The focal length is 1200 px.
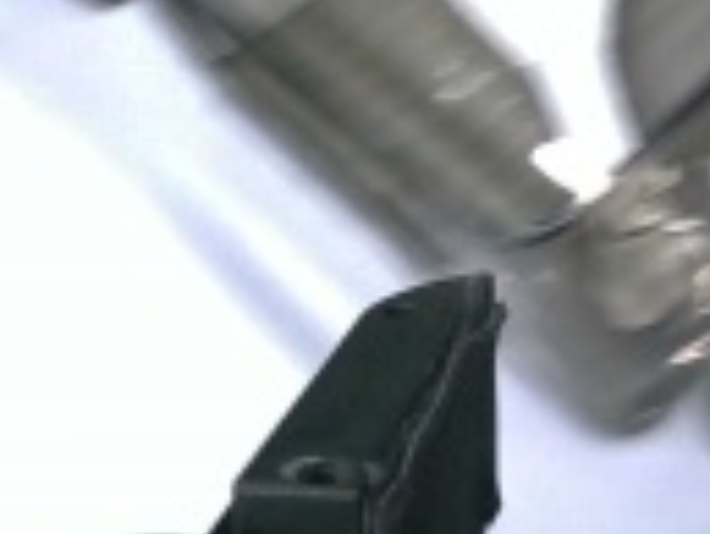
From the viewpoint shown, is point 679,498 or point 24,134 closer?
point 679,498

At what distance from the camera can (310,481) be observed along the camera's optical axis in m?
0.073

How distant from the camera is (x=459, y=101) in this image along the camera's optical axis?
284mm

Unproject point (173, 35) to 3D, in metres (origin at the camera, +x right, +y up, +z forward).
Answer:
(-0.044, 0.059, 0.330)

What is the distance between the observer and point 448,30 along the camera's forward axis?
297 millimetres

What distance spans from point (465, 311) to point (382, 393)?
1.5 centimetres

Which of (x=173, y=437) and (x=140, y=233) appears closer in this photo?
(x=173, y=437)

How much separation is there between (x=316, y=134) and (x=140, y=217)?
0.147 feet

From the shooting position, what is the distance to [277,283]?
0.276 metres

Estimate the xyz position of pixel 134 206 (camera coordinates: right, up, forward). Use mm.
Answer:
(-49, 14, 304)

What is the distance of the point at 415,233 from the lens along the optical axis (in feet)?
0.881

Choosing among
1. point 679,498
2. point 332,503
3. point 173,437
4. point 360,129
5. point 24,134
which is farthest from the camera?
point 24,134

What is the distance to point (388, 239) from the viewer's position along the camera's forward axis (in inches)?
10.70

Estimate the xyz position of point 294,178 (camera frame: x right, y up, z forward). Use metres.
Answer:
(-0.012, 0.020, 0.290)

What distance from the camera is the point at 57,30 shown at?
13.61 inches

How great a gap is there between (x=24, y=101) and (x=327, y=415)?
10.74 inches

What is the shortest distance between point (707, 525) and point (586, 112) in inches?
3.55

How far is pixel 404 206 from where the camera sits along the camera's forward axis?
10.78 inches

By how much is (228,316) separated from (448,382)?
0.196 metres

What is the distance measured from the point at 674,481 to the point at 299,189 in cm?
11.5

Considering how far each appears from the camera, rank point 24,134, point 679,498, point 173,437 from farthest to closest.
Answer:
point 24,134, point 173,437, point 679,498

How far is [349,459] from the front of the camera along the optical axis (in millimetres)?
73
